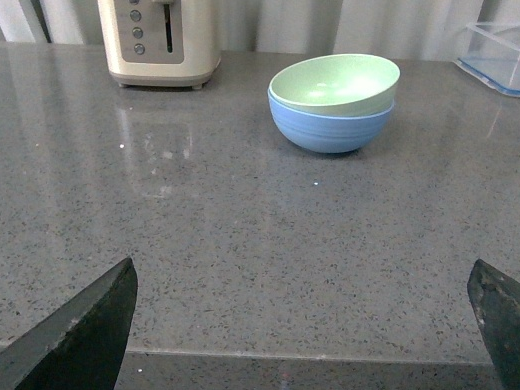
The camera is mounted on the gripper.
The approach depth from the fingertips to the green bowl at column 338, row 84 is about 39.8 centimeters.
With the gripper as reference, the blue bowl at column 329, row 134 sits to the right.
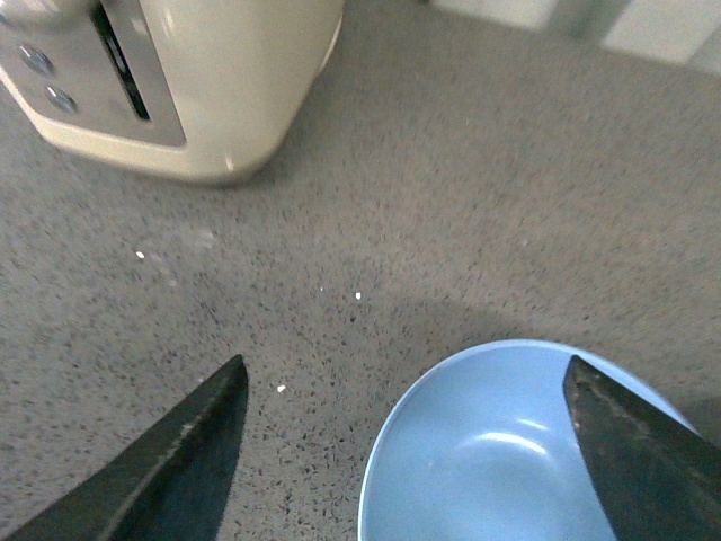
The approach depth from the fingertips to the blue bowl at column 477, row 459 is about 5.5 centimeters.
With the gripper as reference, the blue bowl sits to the right.
